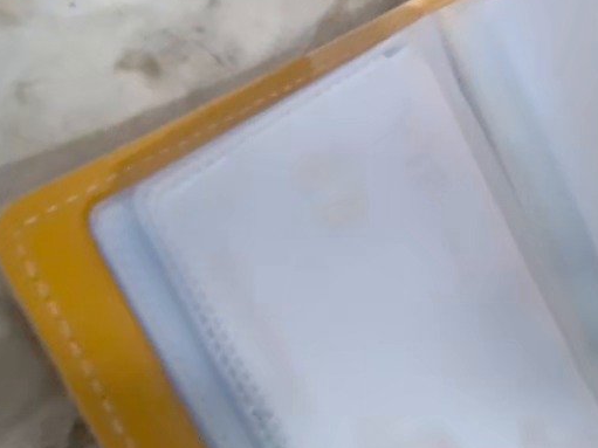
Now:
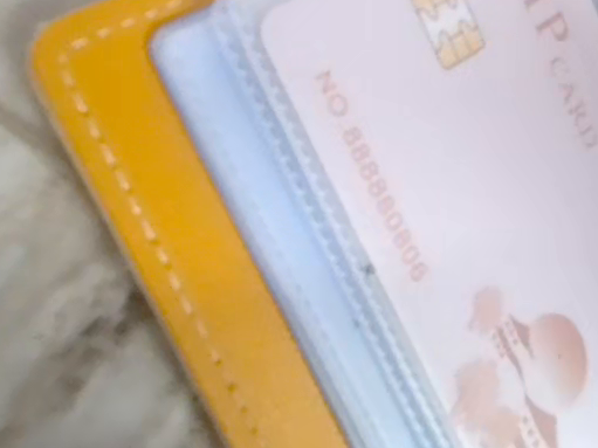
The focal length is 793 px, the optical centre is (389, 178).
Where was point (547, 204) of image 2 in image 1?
[429, 323]
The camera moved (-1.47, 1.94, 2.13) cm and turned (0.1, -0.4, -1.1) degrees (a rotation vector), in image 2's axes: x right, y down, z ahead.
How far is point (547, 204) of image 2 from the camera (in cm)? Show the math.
Match in image 1: (429, 323)
Lens distortion: small, but non-square pixels can throw off triangulation
Depth ≈ 11.0 cm
